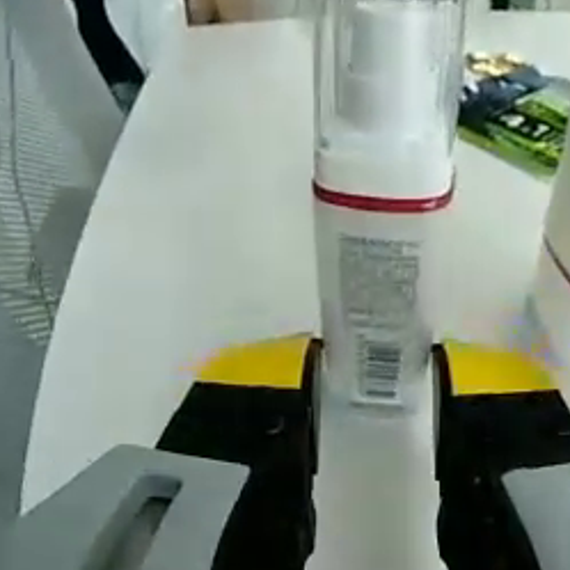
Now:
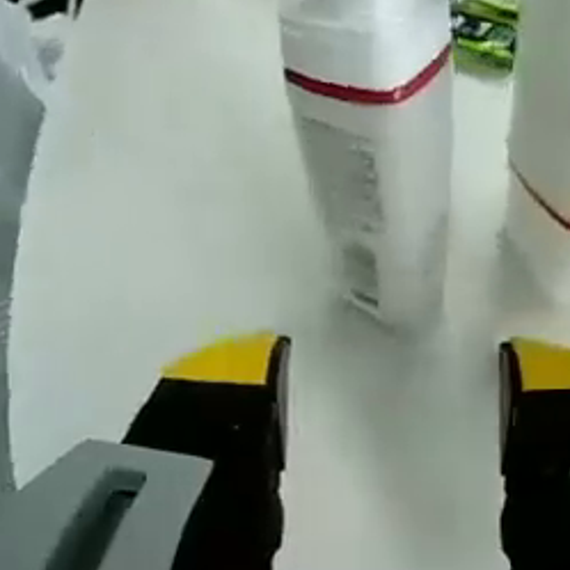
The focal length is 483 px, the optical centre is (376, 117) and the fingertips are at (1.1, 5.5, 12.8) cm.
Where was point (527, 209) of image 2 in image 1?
[554, 282]
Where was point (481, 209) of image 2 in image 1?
[515, 285]
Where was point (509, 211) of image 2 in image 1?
[537, 284]
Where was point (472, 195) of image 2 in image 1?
[510, 273]
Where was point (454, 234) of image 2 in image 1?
[488, 307]
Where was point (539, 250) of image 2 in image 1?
[558, 318]
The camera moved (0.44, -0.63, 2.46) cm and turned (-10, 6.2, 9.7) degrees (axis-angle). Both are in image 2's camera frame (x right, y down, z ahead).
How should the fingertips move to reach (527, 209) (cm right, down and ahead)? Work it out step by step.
In image 1: (554, 282)
Lens distortion: too large to triangulate
Depth ≈ 13.3 cm
Right of the camera ≈ 4.4 cm
Down from the camera ≈ 2.7 cm
From the fingertips = (right, down, depth) − fingertips = (4.4, 2.7, 13.3) − (1.1, 5.5, 12.8) = (3.3, -2.8, 0.5) cm
Between the fingers? no
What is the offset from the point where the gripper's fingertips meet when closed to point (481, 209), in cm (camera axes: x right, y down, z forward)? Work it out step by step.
In image 1: (515, 285)
Lens distortion: too large to triangulate
Depth ≈ 17.1 cm
Right of the camera ≈ 3.8 cm
Down from the camera ≈ 3.4 cm
From the fingertips = (right, down, depth) − fingertips = (3.8, 3.4, 17.1) − (1.1, 5.5, 12.8) = (2.7, -2.1, 4.3) cm
Between the fingers? no
